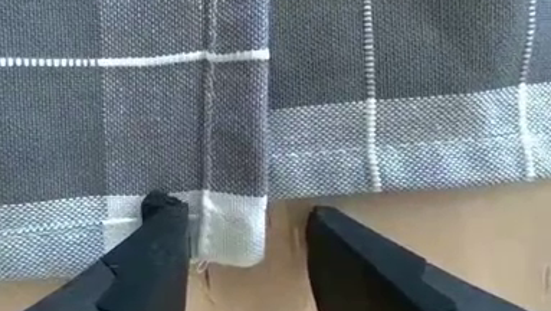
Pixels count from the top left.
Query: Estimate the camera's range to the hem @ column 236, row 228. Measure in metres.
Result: ~0.105 m
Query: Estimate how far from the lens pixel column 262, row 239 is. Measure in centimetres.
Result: ~10.6 cm
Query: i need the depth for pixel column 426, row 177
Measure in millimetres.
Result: ~111 mm
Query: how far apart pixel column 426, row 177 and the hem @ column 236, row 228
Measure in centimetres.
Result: ~4.5 cm
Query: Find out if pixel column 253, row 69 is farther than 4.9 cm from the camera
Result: yes
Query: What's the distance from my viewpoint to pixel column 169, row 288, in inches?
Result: ~3.0 in
